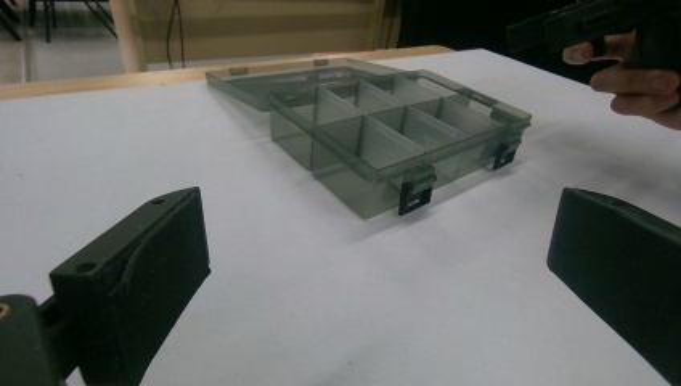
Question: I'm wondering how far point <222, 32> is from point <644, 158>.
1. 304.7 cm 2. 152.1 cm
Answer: 2.

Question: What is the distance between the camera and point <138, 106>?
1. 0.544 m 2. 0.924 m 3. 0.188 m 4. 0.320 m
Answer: 4.

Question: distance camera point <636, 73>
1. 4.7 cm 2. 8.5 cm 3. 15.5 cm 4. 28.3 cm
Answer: 4.

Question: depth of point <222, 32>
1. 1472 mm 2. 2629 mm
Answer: 1.

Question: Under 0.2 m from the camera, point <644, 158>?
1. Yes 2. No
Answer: 2.

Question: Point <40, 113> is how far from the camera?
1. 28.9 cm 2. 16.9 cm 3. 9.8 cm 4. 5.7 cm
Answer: 1.

